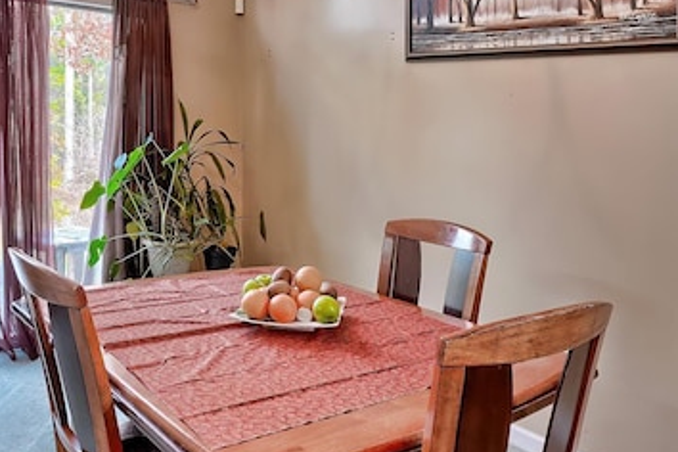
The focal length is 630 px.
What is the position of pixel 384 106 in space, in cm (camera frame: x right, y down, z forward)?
(23, -63, 327)

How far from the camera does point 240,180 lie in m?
4.40

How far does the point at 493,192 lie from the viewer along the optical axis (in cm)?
283

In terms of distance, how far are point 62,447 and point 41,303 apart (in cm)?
38

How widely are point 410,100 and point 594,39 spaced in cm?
95

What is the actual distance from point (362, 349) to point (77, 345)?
0.69 m

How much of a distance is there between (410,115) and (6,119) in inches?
85.0

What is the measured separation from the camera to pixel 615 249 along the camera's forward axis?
2.46 meters

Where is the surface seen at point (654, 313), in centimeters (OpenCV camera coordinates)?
(111, 30, 239)

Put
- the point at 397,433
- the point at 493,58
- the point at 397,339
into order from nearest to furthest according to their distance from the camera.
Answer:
1. the point at 397,433
2. the point at 397,339
3. the point at 493,58

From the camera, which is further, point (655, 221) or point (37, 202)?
point (37, 202)

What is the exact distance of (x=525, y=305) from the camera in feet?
9.11

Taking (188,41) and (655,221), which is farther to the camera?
(188,41)

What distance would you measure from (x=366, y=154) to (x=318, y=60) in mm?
682

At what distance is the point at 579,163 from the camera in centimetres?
253

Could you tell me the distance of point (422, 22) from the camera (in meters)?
2.99

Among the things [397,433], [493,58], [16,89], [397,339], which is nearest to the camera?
[397,433]

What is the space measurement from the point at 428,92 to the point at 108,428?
7.35 feet

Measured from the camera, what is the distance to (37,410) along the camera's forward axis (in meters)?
2.89

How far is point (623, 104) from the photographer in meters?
2.38

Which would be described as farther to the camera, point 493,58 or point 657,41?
point 493,58

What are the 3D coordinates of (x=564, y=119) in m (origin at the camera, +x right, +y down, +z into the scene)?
(0.88, -0.43, 2.55)

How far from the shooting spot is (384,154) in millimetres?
3308
